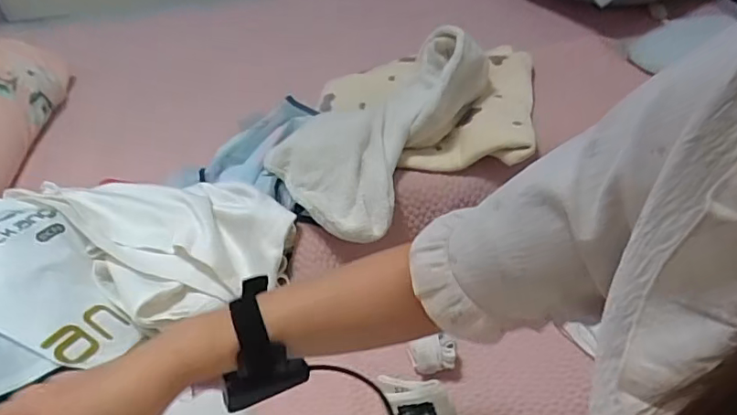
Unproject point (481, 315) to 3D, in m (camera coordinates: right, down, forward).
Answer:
(0.080, 0.077, 0.382)

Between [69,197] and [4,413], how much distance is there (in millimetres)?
365

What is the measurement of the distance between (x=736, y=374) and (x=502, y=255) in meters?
0.146

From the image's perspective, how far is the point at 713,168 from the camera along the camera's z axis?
232 millimetres

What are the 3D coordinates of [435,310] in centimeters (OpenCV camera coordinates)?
(4.9, 7.4, 38.7)

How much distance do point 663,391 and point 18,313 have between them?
0.557 m

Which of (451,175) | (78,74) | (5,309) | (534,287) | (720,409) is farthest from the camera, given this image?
(78,74)

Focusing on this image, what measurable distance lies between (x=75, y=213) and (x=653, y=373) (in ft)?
2.114

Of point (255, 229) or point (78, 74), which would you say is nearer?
point (255, 229)

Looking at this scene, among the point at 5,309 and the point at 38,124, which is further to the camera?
the point at 38,124

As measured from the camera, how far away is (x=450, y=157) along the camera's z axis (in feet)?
2.230

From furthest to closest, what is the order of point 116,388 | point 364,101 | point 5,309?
point 364,101 → point 5,309 → point 116,388

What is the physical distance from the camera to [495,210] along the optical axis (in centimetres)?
35.8

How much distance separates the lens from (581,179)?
0.978ft

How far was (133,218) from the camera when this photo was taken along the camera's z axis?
696 mm

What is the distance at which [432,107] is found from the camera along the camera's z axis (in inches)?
26.70

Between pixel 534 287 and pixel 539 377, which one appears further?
pixel 539 377

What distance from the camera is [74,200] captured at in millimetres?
686

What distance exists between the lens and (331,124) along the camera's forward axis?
28.11 inches

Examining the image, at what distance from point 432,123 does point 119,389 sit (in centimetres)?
46.6

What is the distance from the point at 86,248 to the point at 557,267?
0.544 metres

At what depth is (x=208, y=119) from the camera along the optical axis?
4.197 feet

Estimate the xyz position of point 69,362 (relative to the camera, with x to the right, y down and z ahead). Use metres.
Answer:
(-0.288, 0.149, 0.516)
